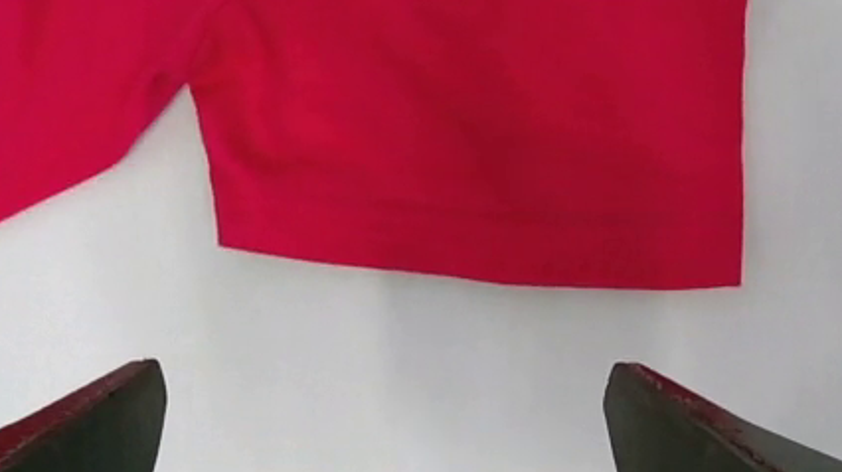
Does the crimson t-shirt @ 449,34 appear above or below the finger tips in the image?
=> Above.
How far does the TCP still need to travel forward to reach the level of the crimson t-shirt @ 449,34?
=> 13.0 cm.
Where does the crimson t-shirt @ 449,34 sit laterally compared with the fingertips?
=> Right by 1.9 cm.
